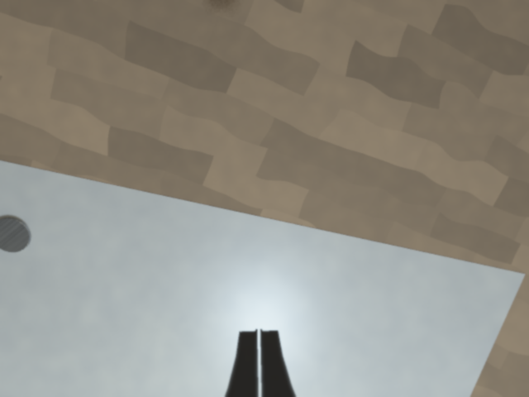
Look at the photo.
**Please report the distance between the lens and the surface at [512, 324]. Answer in cm. No need to be exact. Answer in a sentence.**
The distance between the lens and the surface at [512, 324] is 25 centimetres.

**How far ahead along the tool axis is the coin near [13, 235] from the TCP? Answer in cm. No need to be exact. Answer in a sentence.**
The forward distance from the fingertips along the gripper's axis to the coin near [13, 235] is 11 centimetres.

**Quick one: is the coin near [13, 235] leftward of the tool tip? Yes or no?**
Yes

**The distance from the gripper fingertips to the surface at [170, 174] is what? Answer in cm. No need to be exact. Answer in a sentence.**
Distance from the claw tips to the surface at [170, 174] is estimated at 13 centimetres.

**For alignment with the surface at [512, 324], what lateral step should the arm take? Answer in cm. No need to be exact. Answer in a sentence.**
To line the gripper up with the surface at [512, 324], it needs to move 19 centimetres to the right.

**How far must the arm move sideways so the gripper is aligned with the surface at [324, 284]? Answer in cm. No need to be exact. Answer in a sentence.**
The left-right offset of the surface at [324, 284] with respect to the end effector is 5 centimetres to the right.

**How far must the end effector move forward until its tips are level with the surface at [324, 284]? Answer in cm. No need to be exact. Answer in a sentence.**
The approach-axis offset between the TCP and the surface at [324, 284] is 12 centimetres.

